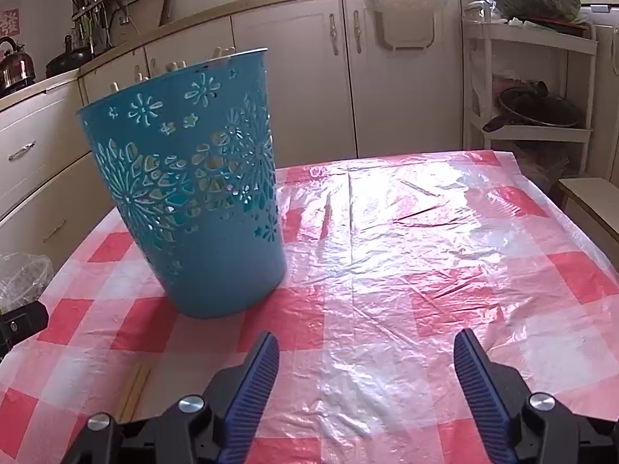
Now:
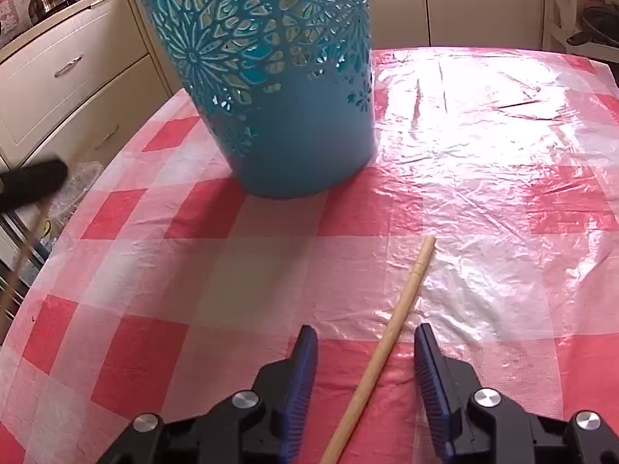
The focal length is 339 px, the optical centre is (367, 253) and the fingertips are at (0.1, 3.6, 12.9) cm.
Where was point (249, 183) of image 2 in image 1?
[179, 304]
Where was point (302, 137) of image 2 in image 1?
[219, 269]
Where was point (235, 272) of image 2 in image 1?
[171, 382]
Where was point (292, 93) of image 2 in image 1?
[208, 233]
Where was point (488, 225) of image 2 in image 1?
[380, 334]
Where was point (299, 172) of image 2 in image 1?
[219, 296]
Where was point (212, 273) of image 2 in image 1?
[152, 383]
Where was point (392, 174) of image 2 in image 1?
[299, 294]
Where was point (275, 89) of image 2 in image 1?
[194, 230]
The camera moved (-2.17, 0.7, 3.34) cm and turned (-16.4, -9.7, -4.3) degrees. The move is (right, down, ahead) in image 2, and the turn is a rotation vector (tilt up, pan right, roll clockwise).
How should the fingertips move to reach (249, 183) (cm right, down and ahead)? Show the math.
Match in image 1: (179, 304)
Lens distortion: too large to triangulate
Estimated depth ≈ 19.5 cm
Right of the camera ≈ -7.2 cm
Down from the camera ≈ -4.3 cm
Offset = (right, down, depth) - fingertips = (-7.2, -4.3, 19.5) - (0.1, 3.6, 12.9) = (-7.3, -7.9, 6.6) cm
If I closed now, would that point be between the fingertips? no
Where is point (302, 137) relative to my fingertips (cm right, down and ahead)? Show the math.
Match in image 1: (219, 269)
Lens distortion: too large to triangulate
Estimated depth ≈ 16.5 cm
Right of the camera ≈ -3.3 cm
Down from the camera ≈ -5.9 cm
Offset = (right, down, depth) - fingertips = (-3.3, -5.9, 16.5) - (0.1, 3.6, 12.9) = (-3.4, -9.5, 3.6) cm
If I closed now, would that point be between the fingertips? no
